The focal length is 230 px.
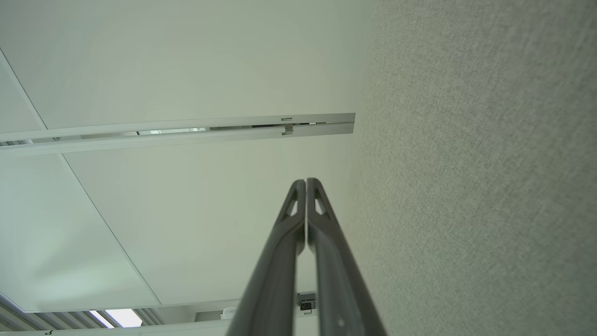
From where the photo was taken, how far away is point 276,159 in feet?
2.728

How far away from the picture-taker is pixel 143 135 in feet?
2.406

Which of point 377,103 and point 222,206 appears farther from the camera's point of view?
point 222,206

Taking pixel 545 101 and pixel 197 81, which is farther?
pixel 197 81

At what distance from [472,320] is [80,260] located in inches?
56.49

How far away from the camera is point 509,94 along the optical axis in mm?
125

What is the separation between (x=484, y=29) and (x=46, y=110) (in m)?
1.053

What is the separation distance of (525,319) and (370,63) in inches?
12.57

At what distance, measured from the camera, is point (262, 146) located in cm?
80.1

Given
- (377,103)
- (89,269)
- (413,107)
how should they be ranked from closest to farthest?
(413,107) → (377,103) → (89,269)

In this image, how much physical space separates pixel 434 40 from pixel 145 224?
1126 mm

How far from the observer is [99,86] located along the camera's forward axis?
2.136ft

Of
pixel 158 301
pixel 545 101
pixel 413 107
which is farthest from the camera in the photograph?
pixel 158 301

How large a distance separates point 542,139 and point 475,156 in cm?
4.1

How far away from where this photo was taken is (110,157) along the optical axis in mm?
780

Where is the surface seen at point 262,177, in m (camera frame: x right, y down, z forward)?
(-0.129, 0.040, 0.869)

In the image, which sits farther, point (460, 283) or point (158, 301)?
point (158, 301)

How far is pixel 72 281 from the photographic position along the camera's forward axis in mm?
1087

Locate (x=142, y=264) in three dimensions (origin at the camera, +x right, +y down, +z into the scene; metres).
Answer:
(-0.746, 0.474, 1.097)

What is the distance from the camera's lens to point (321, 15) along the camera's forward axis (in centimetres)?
59.3

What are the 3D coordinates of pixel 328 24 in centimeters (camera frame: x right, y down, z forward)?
(8.4, -37.9, 60.7)

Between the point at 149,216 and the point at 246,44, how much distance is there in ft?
2.527

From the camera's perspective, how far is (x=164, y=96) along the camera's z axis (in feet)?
2.243
